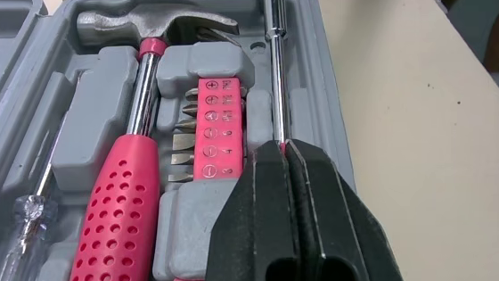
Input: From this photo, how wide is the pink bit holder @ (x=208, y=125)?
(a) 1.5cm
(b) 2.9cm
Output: (a)
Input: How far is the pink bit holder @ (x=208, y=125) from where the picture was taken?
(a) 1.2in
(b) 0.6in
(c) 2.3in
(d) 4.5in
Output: (d)
